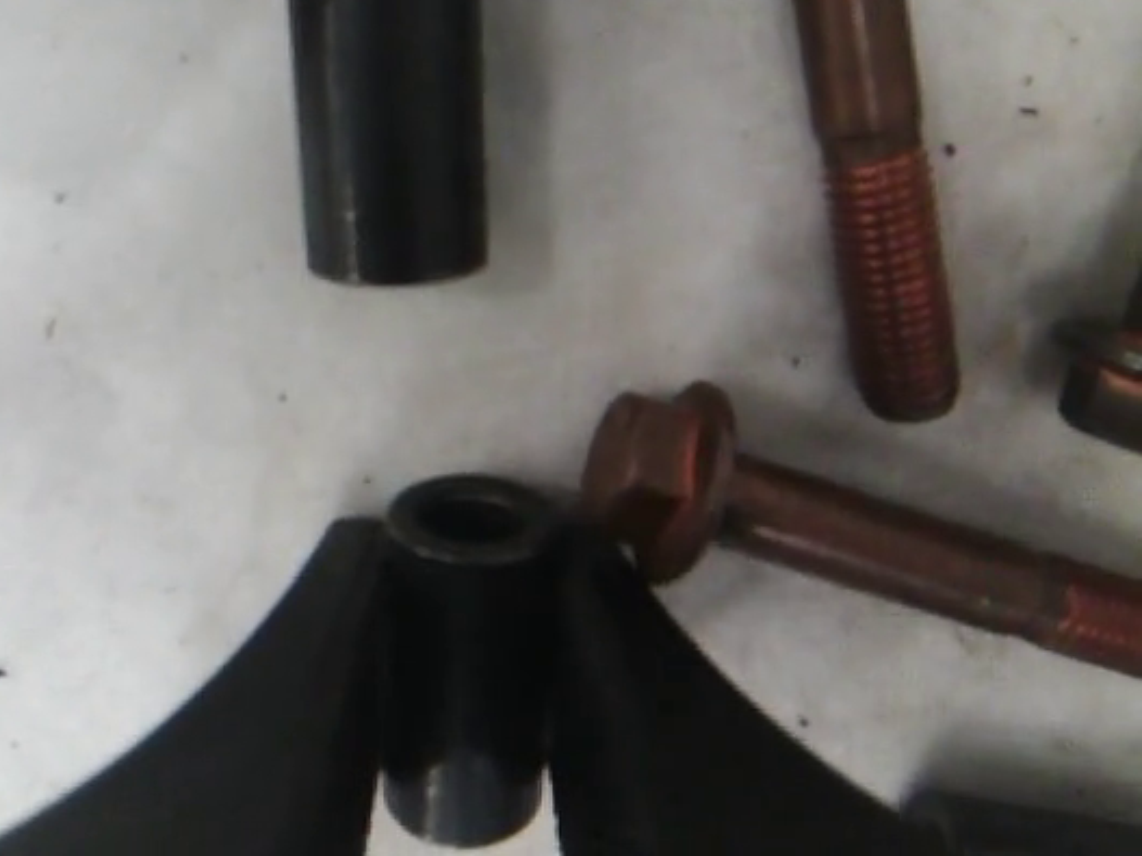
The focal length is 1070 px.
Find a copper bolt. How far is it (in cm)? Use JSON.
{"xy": [672, 488], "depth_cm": 10.3}
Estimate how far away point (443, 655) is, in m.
0.102
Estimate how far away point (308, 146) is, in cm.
9.9
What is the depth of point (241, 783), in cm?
6.8
